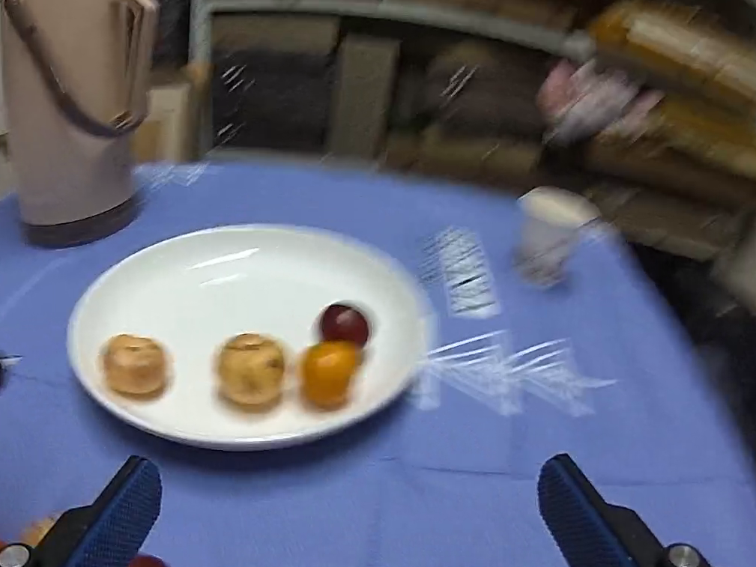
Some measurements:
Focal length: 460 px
Prompt: Sorting the image centre and the paper cup near (552, 215) by x ascending, which comes first, the object or the centre?
Response: The centre

Prompt: If the image were rotated 180 degrees, which side of the paper cup near (552, 215) would the beige thermos jug near (78, 25) be on, right or left?
Response: Right

Prompt: When handing tools across in bottom-to-top image order, which of the orange fruit near (327, 363) or the beige thermos jug near (78, 25) passes over last?
Response: The beige thermos jug

Prompt: To move the view from the beige thermos jug near (78, 25) over to the orange fruit near (327, 363), should the frame pan right or left?
Response: Right

Prompt: Should a centred tool travel towards or away from the right side of the frame to grab the white plate near (198, 289)?
Response: Away from

